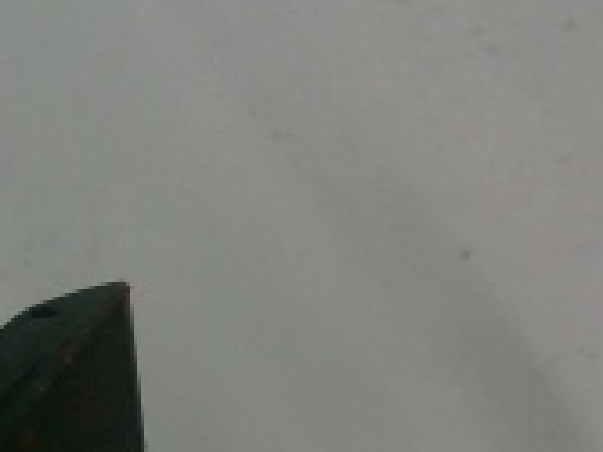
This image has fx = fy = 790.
Prompt: I want to know how far the spot at pixel (413, 305) is from the camera.
A. 204 mm
B. 99 mm
Response: A

Prompt: In the actual world, the spot at pixel (261, 106) is how far from the spot at pixel (471, 327)?
A. 80 mm
B. 40 mm
Response: A

Prompt: Tell me how far it is between the spot at pixel (536, 106) and the spot at pixel (532, 450).
A. 90 mm
B. 64 mm
Response: A

Prompt: Work out how far the spot at pixel (536, 106) is from the camera's viewpoint.
A. 440 mm
B. 91 mm
C. 200 mm
Response: C

